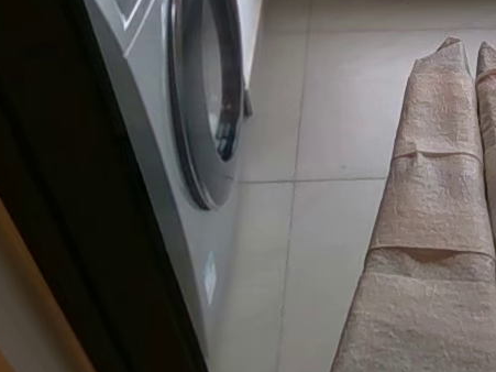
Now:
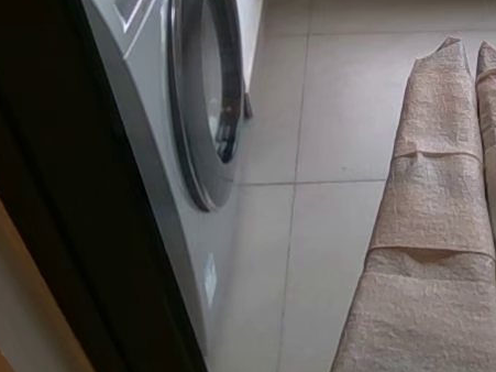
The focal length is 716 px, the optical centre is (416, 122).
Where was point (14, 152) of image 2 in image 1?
[15, 151]
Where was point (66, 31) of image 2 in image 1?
[67, 29]
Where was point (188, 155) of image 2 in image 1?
[188, 153]
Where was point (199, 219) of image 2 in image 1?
[199, 217]
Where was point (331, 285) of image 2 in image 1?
[331, 283]
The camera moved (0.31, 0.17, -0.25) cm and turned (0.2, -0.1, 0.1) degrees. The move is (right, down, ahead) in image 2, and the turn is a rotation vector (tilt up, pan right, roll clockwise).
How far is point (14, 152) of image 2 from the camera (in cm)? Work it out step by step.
Match in image 1: (15, 151)
Lens distortion: too large to triangulate
Depth by eye: about 57.7 cm
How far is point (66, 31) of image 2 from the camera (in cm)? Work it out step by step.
Match in image 1: (67, 29)
Lens distortion: small
With the camera's turn undone = (67, 29) rotated by (-0.2, 0.1, -0.1) degrees = (69, 32)
Shift in x = 69 - 66 = 3 px, too small to triangulate
Depth by eye: about 51.4 cm
